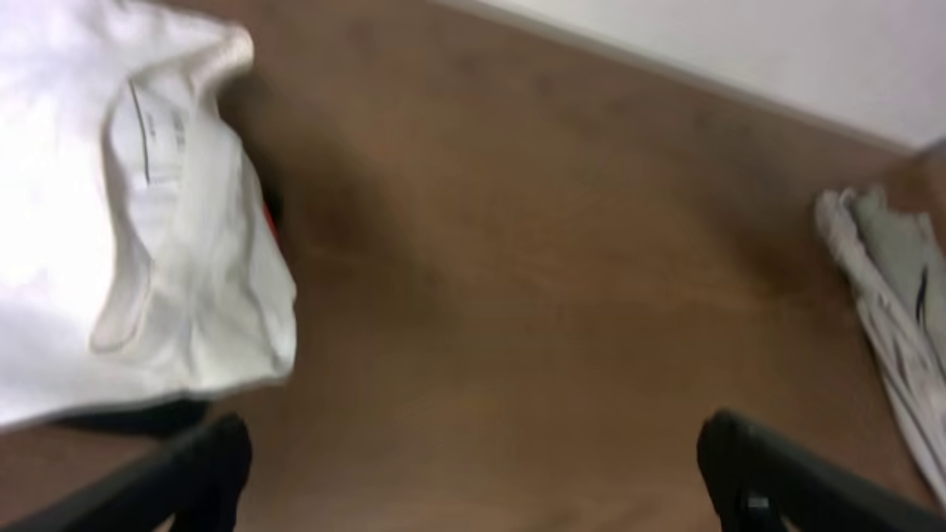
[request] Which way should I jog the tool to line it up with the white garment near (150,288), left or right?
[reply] left
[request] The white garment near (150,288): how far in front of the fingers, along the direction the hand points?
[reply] 12.1 cm
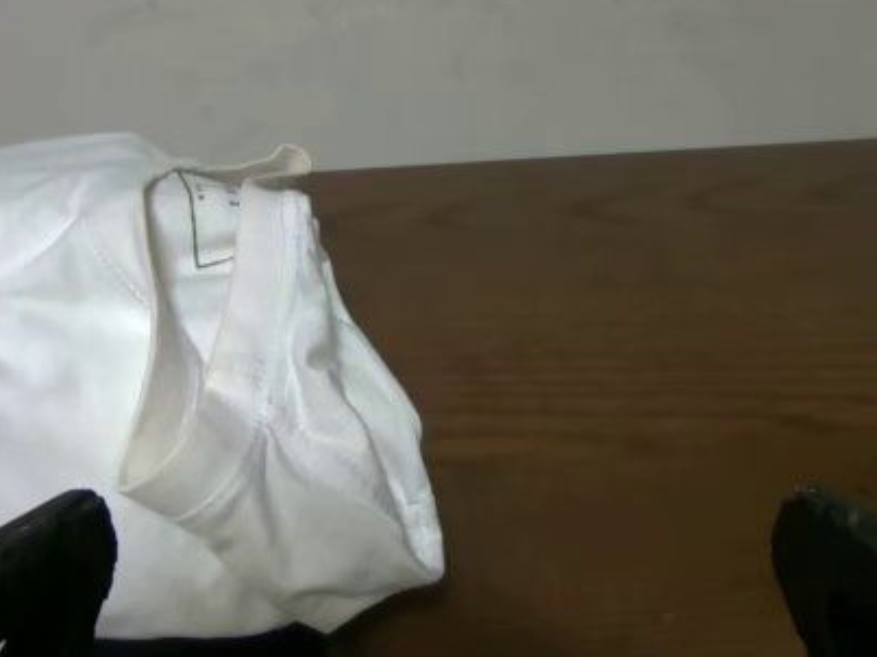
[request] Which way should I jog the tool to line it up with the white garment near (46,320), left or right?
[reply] left
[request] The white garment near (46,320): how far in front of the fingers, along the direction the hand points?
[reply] 10.4 cm
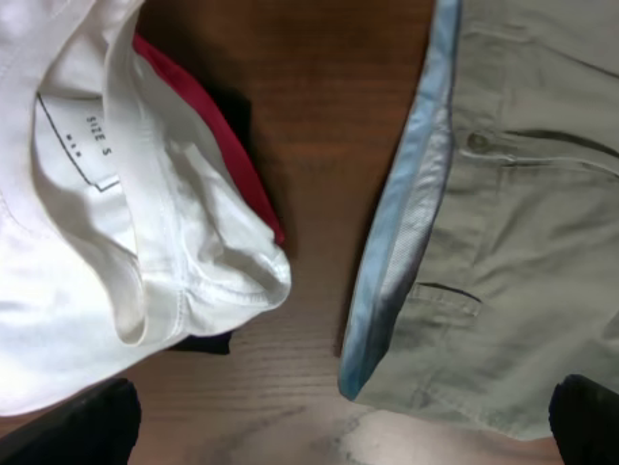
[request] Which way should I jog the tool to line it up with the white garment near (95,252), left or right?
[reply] left
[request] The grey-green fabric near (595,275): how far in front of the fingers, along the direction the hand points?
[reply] 23.0 cm
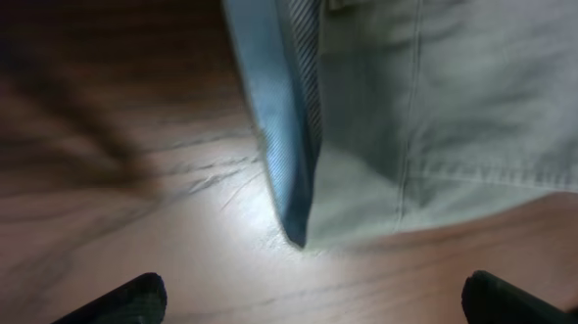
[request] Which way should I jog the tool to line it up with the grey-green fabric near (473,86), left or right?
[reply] right
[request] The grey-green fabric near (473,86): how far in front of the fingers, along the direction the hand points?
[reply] 7.3 cm
